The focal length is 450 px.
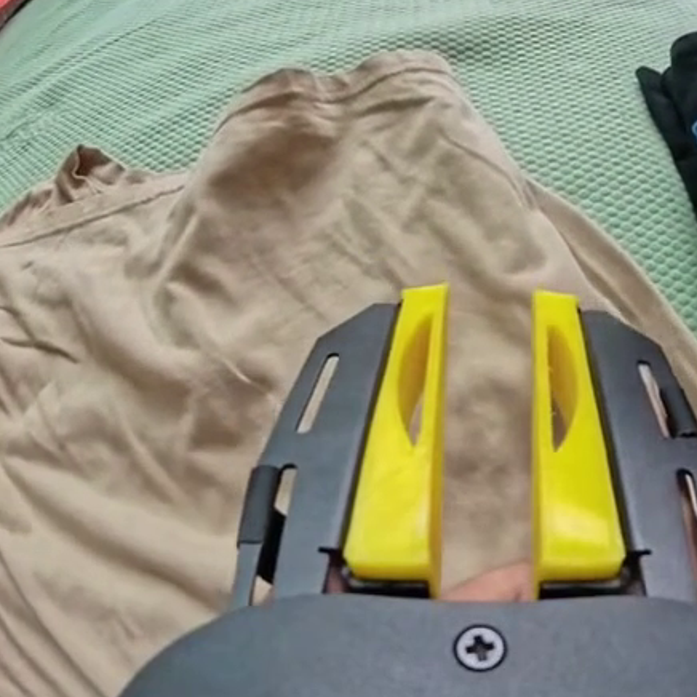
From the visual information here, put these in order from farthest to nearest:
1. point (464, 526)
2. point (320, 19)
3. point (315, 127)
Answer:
point (320, 19), point (315, 127), point (464, 526)

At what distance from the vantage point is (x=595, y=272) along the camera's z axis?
235mm

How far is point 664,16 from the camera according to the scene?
1.040ft

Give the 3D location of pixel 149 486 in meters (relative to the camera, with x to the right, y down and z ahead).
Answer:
(-0.124, 0.082, 0.262)

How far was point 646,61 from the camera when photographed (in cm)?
29.5

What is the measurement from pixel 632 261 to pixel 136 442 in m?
0.32

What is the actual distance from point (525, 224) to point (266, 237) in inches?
6.69

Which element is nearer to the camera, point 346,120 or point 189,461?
point 189,461

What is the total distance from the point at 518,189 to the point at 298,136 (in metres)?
0.16

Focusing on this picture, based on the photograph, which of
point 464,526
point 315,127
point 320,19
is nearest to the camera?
point 464,526

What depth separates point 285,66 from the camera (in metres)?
0.36

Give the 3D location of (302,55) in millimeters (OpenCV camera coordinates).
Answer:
(-59, -265, 369)

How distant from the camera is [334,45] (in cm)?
36.4

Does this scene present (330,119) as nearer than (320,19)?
Yes

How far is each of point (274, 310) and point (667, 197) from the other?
283 millimetres

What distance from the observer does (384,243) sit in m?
0.28

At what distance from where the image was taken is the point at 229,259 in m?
0.29

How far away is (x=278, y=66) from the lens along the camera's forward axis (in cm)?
36.9

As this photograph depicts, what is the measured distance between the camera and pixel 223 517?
25.5 cm

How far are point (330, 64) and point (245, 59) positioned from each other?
0.319 feet

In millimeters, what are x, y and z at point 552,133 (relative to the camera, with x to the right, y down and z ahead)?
(146, -164, 286)

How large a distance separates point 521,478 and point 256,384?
0.16 m

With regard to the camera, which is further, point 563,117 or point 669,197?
point 563,117
